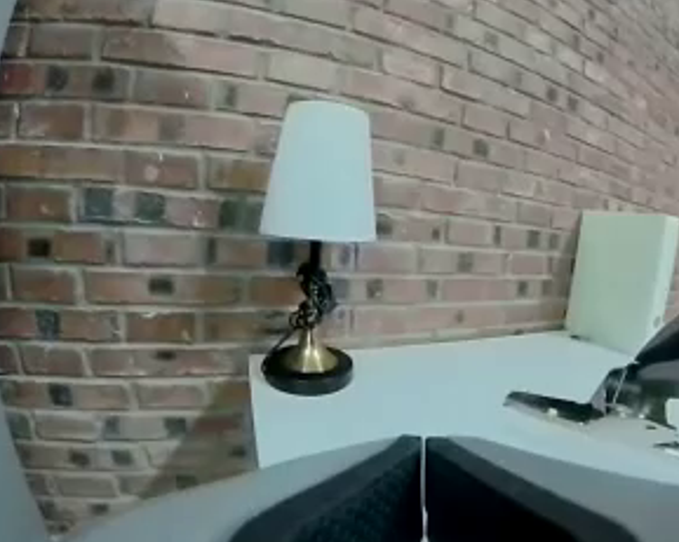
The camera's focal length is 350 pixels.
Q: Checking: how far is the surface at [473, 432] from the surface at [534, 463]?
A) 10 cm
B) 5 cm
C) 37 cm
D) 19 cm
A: C
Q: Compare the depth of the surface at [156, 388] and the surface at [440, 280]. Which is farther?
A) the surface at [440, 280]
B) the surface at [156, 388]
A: A
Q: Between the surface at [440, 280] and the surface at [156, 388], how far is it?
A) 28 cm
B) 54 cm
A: B
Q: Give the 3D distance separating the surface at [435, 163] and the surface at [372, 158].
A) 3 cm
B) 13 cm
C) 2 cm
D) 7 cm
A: B
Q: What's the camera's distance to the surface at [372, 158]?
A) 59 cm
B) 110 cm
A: A
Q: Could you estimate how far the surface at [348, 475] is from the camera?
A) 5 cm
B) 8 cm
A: B
